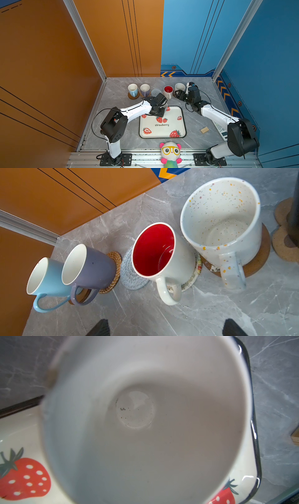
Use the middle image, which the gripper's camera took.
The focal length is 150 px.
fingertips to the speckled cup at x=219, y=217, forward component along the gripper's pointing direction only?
174 mm
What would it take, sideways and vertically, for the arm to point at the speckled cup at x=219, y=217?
Right by 89 mm / up by 12 mm
